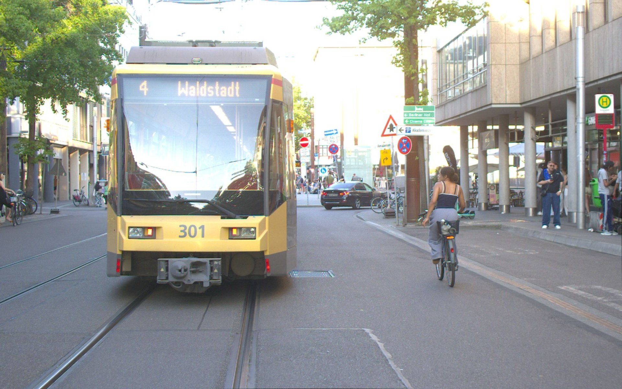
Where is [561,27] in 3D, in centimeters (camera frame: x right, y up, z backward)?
(787, 503, -3456)

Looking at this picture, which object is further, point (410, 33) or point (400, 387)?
point (410, 33)

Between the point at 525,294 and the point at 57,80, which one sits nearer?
the point at 525,294

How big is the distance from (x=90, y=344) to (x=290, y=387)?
301 centimetres

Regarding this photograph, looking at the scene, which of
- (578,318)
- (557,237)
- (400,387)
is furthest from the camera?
(557,237)

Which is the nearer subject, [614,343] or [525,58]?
[614,343]

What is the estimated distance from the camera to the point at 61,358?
9675 mm

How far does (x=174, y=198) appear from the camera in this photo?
13228mm

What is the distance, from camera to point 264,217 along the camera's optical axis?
43.9 ft

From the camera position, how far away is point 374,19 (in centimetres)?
3359

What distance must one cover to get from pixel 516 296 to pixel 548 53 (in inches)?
884

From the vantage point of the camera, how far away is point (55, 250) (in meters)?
25.1

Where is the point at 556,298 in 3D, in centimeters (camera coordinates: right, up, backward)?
(330, -143, -1481)

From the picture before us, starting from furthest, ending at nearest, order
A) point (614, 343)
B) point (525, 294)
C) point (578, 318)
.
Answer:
point (525, 294), point (578, 318), point (614, 343)

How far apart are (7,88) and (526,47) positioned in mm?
17452

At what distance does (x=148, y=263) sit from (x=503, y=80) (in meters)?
26.2

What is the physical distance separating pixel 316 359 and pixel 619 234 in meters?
18.2

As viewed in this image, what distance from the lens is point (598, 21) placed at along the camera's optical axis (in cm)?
3111

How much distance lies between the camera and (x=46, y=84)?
1787 inches

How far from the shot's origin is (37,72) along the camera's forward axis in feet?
150

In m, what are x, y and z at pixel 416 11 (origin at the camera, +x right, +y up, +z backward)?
(3.34, 5.52, -34.55)

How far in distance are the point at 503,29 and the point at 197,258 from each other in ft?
87.3

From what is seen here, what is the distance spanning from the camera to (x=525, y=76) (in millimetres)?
38174
